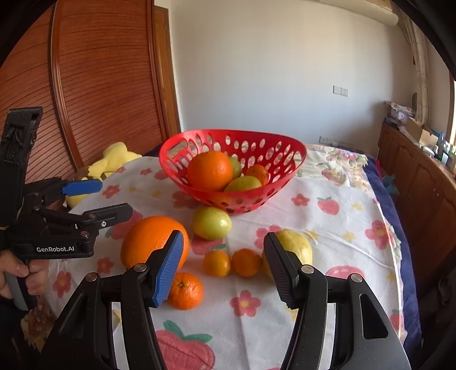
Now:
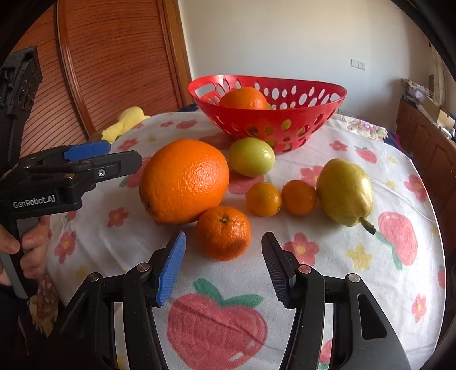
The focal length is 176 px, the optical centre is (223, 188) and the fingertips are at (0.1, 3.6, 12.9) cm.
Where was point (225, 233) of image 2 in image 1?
[181, 294]
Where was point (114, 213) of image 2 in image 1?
[102, 262]
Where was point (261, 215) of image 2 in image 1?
[214, 275]
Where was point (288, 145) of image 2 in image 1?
[246, 209]
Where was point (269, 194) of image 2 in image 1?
[219, 263]
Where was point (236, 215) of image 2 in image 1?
[190, 282]
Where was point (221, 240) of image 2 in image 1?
[178, 299]
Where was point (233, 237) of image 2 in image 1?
[187, 297]
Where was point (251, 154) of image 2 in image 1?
[209, 225]
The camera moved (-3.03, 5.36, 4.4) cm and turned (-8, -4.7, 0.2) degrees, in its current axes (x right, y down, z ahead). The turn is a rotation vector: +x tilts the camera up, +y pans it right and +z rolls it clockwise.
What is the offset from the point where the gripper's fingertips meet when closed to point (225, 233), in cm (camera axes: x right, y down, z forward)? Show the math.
In image 1: (181, 294)
Lens distortion: too large to triangulate
Depth ~ 12.5 cm
Right of the camera = (x - centre x) * depth / focal length = (225 - 223) * 12.5 / 176 = 0.1 cm
Down from the camera = (y - centre y) * depth / focal length = (233 - 188) * 12.5 / 176 = 3.2 cm
Offset = (right, down, depth) - fingertips = (0.1, 3.2, 12.5) - (0.1, 3.6, 12.9) = (0.0, -0.4, -0.4) cm
Between the fingers? yes
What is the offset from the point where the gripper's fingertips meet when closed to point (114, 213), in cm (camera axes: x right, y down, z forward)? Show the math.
In image 1: (102, 262)
Lens distortion: too large to triangulate
Depth ~ 20.2 cm
Right of the camera ~ -14.6 cm
Down from the camera ~ 3.3 cm
Offset = (right, down, depth) - fingertips = (-14.6, 3.3, 20.2) - (0.1, 3.6, 12.9) = (-14.7, -0.3, 7.3) cm
Between the fingers? no
